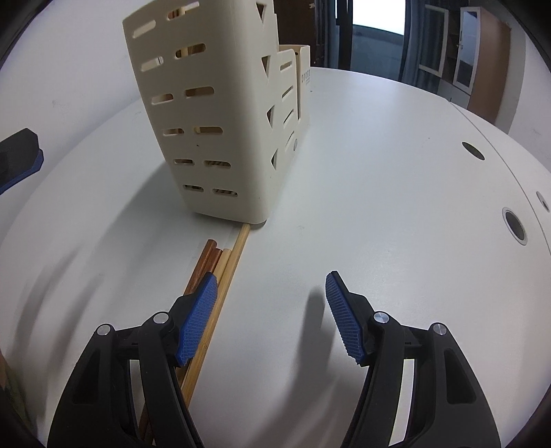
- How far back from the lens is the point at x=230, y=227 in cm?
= 15.2
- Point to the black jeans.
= not found
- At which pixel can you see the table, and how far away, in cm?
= x=378, y=207, 15.9 centimetres
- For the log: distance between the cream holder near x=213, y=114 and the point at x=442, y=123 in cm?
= 46.2
